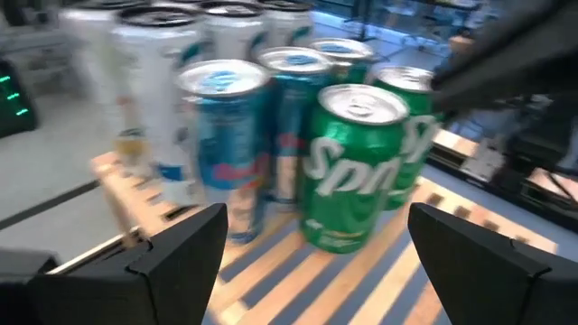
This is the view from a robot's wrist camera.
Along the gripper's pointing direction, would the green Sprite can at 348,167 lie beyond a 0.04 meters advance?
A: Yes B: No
A
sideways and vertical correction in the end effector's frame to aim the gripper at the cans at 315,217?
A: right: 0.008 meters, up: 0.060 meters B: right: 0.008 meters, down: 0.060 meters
B
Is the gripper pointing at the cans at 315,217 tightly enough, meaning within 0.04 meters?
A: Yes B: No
B
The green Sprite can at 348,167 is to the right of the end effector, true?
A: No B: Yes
B
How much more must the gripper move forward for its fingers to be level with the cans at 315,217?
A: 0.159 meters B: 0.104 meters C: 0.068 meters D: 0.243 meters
B
